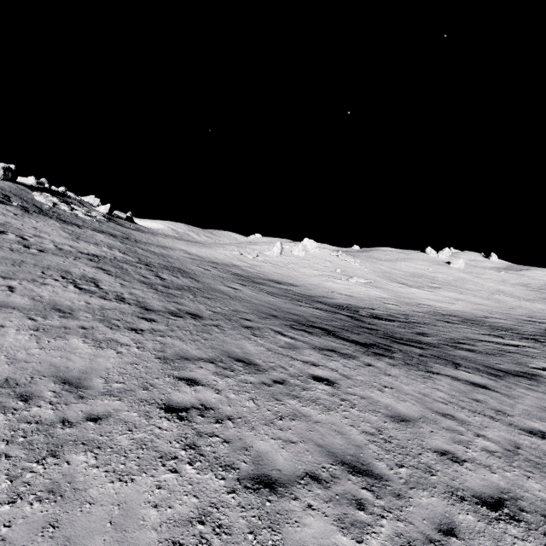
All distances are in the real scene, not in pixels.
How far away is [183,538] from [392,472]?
3679mm

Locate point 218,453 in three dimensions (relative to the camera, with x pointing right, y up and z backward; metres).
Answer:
(-0.90, -3.00, -4.54)

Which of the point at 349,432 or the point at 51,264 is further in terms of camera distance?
the point at 51,264

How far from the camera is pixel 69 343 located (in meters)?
6.94

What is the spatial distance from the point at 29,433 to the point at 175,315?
6600mm

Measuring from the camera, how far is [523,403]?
9.23 metres

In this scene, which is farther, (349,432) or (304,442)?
(349,432)

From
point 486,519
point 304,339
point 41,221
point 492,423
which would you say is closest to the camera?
point 486,519

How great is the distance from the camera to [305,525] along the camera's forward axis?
3674mm

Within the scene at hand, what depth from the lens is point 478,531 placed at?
4105 millimetres

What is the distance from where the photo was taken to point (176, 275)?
18594 millimetres

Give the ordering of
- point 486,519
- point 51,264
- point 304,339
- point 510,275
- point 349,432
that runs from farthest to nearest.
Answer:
point 510,275 > point 51,264 > point 304,339 > point 349,432 > point 486,519

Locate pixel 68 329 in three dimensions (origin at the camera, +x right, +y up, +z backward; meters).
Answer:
(-5.72, -1.59, -7.64)

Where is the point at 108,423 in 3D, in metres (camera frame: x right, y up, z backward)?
(-2.81, -2.58, -4.68)

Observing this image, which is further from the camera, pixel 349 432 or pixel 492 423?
pixel 492 423

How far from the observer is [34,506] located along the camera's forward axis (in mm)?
3225

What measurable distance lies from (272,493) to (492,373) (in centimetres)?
1257

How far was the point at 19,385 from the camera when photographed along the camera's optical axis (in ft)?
16.8

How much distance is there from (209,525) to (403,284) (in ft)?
148

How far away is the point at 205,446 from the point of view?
462cm

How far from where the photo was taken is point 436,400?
8125 millimetres

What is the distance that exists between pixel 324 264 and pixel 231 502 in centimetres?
4172

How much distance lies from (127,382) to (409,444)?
618 centimetres
